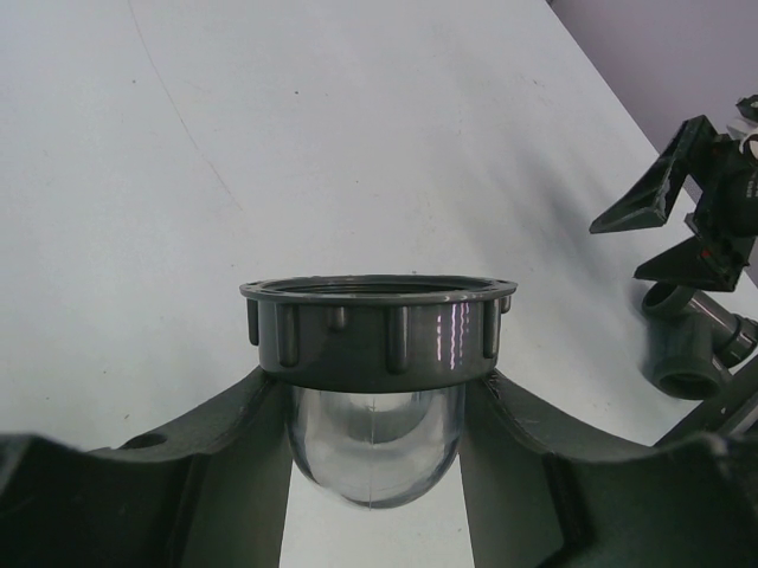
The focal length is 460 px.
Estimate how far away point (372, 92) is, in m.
0.52
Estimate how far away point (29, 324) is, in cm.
29.6
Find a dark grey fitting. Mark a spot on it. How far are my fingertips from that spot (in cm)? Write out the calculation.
Where the fingertips would meet: at (377, 342), depth ≈ 14.9 cm
Dark grey fitting: at (344, 334), depth ≈ 9.8 cm
Forward = object depth - fingertip depth = 9.8 - 14.9 = -5.1 cm
Right of the fingertips ≈ -0.6 cm
Down from the fingertips ≈ -0.8 cm
Distance = √(forward² + right² + down²) = √((-5.1)² + (-0.6)² + (-0.8)²) = 5.2 cm
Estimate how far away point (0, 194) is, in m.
0.33
